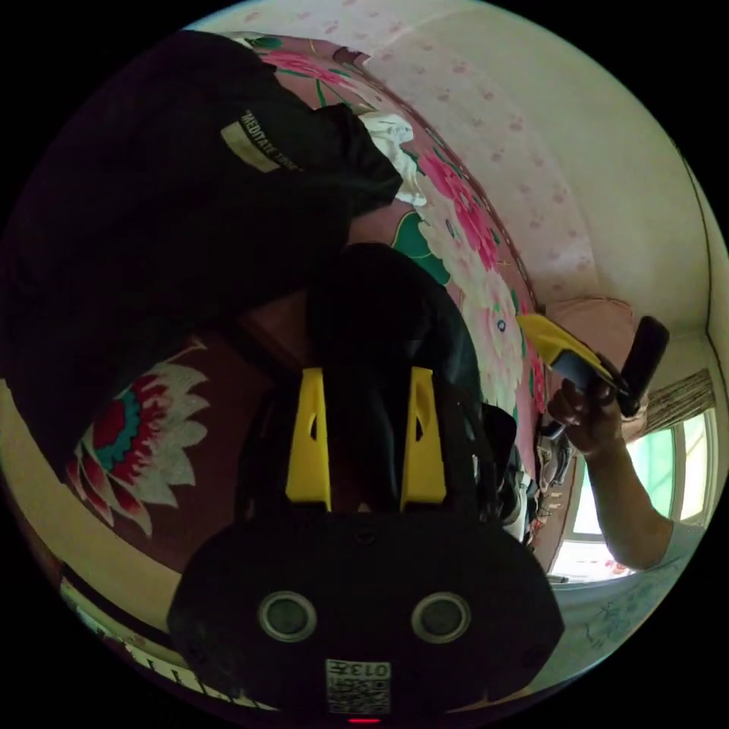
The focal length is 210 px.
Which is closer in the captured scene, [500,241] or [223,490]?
[223,490]

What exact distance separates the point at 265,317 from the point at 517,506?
66.9 centimetres

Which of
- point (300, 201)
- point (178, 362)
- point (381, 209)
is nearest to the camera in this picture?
point (178, 362)

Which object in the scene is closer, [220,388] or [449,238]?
[220,388]

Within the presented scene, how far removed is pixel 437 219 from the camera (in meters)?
0.51

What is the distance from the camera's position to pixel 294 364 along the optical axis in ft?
0.67

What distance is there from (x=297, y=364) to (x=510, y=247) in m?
2.03

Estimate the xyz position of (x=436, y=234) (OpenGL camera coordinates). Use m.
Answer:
(0.181, 0.355, -0.476)

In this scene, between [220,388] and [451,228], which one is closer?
[220,388]

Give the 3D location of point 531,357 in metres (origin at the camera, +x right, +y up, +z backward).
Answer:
(1.041, 0.084, -1.120)

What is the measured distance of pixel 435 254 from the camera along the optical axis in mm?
447

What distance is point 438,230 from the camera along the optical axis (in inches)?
19.38

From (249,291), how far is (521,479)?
0.73m

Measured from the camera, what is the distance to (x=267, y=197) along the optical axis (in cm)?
17.7

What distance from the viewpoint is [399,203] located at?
0.39 m

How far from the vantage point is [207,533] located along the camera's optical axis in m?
0.12

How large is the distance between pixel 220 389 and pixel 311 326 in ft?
0.34

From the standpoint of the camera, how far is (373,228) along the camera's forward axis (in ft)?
1.03

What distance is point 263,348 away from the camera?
0.19m

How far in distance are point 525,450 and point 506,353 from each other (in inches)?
20.33

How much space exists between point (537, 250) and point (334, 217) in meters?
2.29

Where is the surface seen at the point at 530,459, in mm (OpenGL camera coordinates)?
(909, -495, -921)

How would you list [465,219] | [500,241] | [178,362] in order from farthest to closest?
[500,241] → [465,219] → [178,362]
